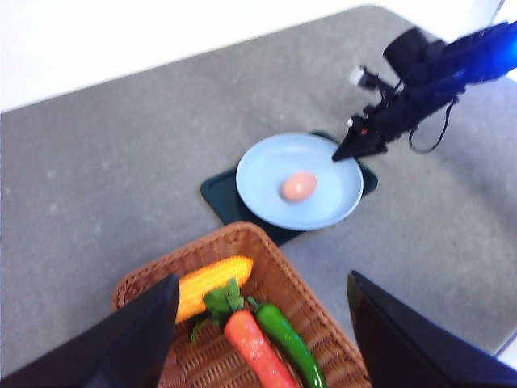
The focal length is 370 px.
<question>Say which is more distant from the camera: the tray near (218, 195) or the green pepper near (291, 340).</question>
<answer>That would be the tray.</answer>
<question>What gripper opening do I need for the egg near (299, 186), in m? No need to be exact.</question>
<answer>Something like 0.06 m.</answer>
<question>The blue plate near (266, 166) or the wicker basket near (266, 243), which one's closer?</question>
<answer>The wicker basket is closer.</answer>
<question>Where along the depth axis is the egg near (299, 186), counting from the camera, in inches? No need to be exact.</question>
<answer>The egg near (299, 186) sits about 24 in away.</answer>
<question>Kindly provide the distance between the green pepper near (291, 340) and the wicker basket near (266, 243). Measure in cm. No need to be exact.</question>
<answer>approx 12 cm</answer>
